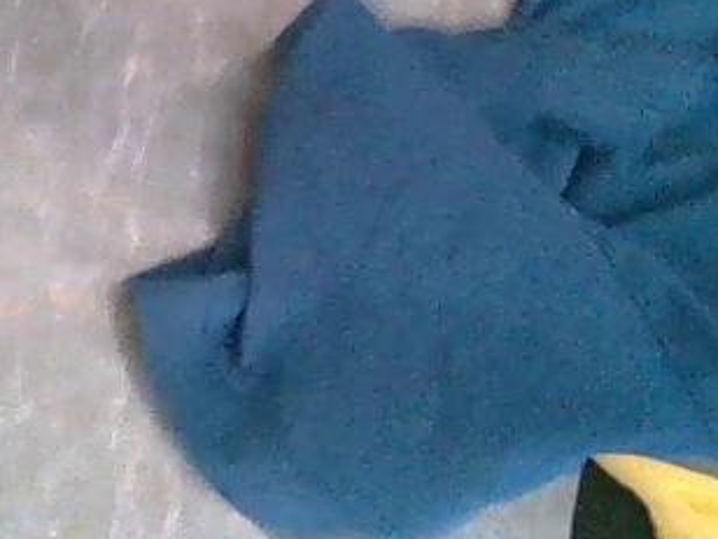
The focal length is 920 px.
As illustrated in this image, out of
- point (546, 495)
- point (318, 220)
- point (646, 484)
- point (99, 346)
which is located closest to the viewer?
point (646, 484)

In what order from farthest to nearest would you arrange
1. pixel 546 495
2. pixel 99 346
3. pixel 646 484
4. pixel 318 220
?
pixel 546 495
pixel 318 220
pixel 99 346
pixel 646 484

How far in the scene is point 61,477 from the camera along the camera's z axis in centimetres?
28.2

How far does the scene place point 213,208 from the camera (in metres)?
0.317

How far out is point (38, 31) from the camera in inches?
11.40

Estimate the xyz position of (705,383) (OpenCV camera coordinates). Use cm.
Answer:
(12.8, 4.2, 37.1)

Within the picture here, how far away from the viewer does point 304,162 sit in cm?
31.5

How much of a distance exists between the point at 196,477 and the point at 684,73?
0.275 meters

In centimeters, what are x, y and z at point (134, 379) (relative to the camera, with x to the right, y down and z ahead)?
(-7.3, 3.6, 29.7)

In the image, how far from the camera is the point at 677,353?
14.85 inches

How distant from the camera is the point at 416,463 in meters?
0.311

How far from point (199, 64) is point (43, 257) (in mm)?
89

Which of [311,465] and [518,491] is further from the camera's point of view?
[518,491]

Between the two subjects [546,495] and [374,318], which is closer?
[374,318]

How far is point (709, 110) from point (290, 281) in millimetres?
234

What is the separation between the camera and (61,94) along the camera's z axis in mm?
292

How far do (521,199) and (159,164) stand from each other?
127 mm

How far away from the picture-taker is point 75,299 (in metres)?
0.289

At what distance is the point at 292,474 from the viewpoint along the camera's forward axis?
30.1 centimetres

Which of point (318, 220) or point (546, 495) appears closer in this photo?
point (318, 220)

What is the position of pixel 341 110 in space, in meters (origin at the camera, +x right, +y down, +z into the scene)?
(-0.006, -0.056, 0.320)

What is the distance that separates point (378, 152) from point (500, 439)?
10.3cm
